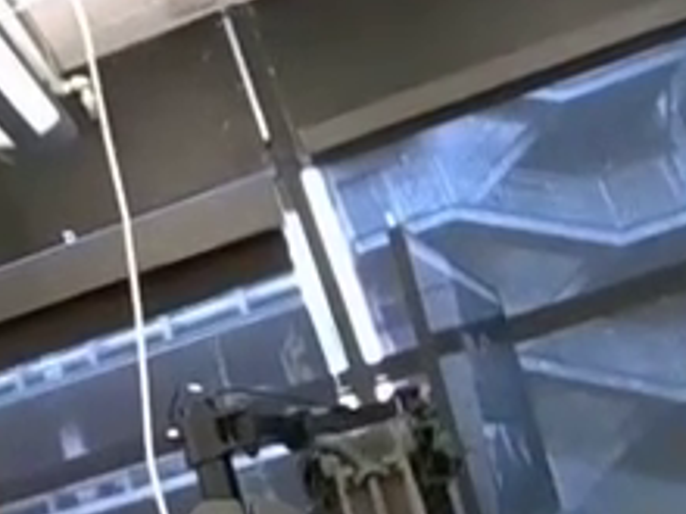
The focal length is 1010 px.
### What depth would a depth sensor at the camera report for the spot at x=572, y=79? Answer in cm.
355cm

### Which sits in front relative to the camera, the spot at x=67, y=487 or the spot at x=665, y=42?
The spot at x=67, y=487

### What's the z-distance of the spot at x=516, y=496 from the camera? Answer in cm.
317cm

